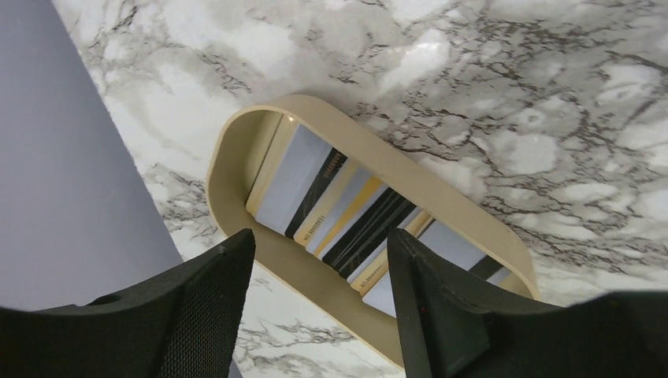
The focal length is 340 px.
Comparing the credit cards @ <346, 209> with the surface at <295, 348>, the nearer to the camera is the credit cards @ <346, 209>.
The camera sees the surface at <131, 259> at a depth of 32.1 cm.
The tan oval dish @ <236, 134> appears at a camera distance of 18.9 cm.
